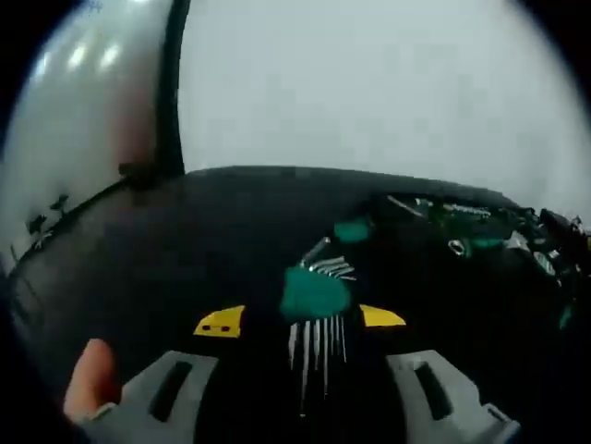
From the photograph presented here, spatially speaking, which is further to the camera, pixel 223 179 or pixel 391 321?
pixel 223 179

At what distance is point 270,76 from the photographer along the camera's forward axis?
15.97 inches

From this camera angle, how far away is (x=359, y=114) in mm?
443

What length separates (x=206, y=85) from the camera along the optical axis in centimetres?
41.3

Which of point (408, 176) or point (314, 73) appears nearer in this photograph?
point (314, 73)

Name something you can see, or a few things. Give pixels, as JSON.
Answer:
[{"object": "toolbox", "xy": [489, 277]}]

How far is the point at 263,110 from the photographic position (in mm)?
454

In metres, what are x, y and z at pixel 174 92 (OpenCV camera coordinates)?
(-0.381, -0.392, 0.401)

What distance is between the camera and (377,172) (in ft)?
1.693

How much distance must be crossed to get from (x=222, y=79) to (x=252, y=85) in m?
0.098

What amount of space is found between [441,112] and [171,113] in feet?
2.678

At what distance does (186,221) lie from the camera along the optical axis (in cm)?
22.3

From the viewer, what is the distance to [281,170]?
0.460m

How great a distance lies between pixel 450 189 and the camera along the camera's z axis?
1.238ft

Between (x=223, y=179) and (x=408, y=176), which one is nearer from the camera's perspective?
(x=223, y=179)

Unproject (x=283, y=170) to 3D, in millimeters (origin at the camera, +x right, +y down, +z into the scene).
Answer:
(-38, -123, 461)

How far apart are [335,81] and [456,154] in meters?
0.444

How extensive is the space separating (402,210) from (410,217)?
0.017 m
